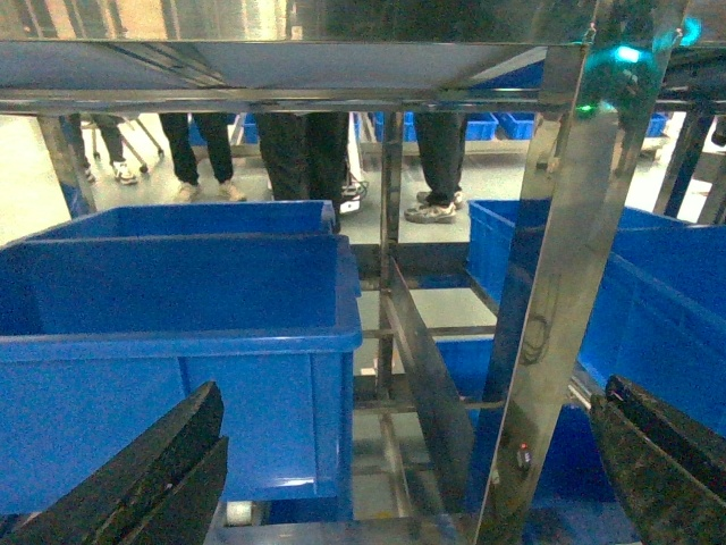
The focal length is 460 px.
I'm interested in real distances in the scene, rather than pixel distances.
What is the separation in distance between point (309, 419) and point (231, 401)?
0.064m

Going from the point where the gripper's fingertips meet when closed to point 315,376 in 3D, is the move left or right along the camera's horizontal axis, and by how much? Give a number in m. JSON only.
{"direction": "left", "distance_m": 0.055}

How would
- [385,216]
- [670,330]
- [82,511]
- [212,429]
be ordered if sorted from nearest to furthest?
[82,511], [212,429], [670,330], [385,216]

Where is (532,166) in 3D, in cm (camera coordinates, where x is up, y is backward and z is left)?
(6.1, -23.7, -8.2)

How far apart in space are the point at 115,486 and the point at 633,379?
1.799ft

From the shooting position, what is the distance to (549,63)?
0.213 metres

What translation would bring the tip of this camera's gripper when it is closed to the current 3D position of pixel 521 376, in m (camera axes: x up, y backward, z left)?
(-0.032, -0.171, -0.078)

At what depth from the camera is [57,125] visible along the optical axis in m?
0.867

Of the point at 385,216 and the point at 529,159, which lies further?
the point at 385,216

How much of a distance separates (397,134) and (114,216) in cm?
61.4

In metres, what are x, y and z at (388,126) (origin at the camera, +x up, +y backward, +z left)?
(0.319, -0.926, -0.030)

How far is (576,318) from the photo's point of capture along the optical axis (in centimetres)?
25.2

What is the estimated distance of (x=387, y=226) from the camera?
103.7cm

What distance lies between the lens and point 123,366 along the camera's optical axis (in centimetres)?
34.2

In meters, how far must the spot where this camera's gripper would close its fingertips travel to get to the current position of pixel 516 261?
0.180

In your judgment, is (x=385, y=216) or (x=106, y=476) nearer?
(x=106, y=476)

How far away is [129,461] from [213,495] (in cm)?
2.6

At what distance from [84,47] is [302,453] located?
12.73 inches

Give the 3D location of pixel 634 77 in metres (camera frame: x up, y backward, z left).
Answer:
(0.087, -0.191, -0.109)

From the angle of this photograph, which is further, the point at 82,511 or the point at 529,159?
the point at 529,159

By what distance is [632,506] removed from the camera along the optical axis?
0.291ft

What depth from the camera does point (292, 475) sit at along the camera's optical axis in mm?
404

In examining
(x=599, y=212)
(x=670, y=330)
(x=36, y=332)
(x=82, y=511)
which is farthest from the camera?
(x=36, y=332)

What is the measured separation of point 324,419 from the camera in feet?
1.266

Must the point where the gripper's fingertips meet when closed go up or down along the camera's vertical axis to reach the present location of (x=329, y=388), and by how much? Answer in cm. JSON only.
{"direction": "down", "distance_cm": 6.2}

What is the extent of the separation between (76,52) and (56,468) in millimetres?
329

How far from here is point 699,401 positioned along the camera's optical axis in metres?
0.410
